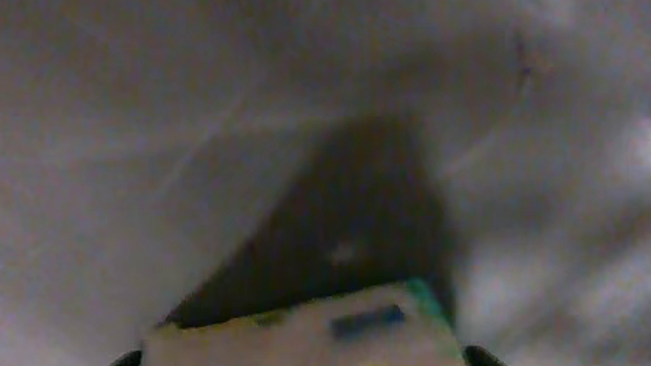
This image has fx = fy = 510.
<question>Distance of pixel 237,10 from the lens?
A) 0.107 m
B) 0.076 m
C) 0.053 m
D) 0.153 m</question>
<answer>B</answer>
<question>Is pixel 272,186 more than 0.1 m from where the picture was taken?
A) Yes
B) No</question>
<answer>B</answer>
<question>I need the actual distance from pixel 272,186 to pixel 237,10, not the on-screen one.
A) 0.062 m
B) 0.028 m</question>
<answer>B</answer>
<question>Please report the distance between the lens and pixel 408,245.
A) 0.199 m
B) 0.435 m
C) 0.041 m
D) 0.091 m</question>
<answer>D</answer>
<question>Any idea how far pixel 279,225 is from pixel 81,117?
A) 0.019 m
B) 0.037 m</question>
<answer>B</answer>
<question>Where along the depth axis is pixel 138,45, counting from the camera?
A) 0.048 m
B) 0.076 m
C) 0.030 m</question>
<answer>B</answer>
